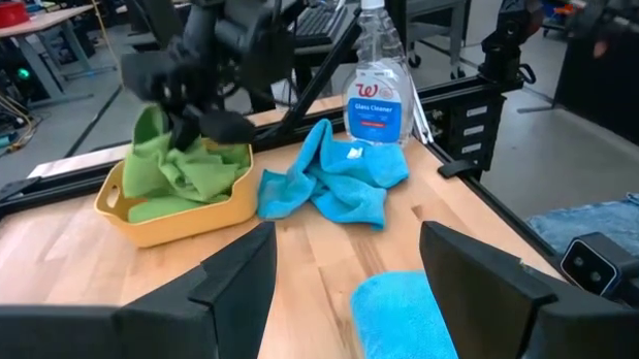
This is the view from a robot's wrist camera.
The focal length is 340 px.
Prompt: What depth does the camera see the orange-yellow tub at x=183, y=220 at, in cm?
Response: 42.4

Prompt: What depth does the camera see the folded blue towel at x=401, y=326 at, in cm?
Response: 27.2

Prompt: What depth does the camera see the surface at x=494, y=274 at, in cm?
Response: 6.9

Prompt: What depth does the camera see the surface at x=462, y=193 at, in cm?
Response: 46.5

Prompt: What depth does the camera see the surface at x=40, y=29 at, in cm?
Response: 347.4

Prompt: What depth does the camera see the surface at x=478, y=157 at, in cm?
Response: 75.5

